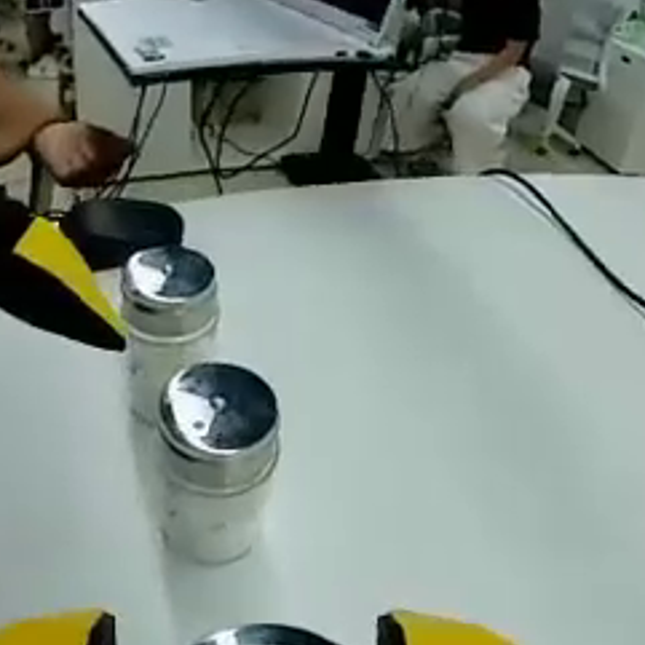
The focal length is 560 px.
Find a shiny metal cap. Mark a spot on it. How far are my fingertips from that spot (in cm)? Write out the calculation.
Where the fingertips would meet: at (291, 595), depth: about 12.8 cm
Shiny metal cap: at (164, 285), depth: about 24.4 cm
Forward = object depth - fingertip depth = 24.4 - 12.8 = 11.6 cm
Right of the fingertips: about -4.6 cm
Down from the fingertips: about -9.1 cm
Total distance = sqrt(forward^2 + right^2 + down^2) = sqrt(11.6^2 + (-4.6)^2 + (-9.1)^2) = 15.4 cm
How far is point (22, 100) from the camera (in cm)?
68.5
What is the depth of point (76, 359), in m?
0.328
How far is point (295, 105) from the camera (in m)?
1.908
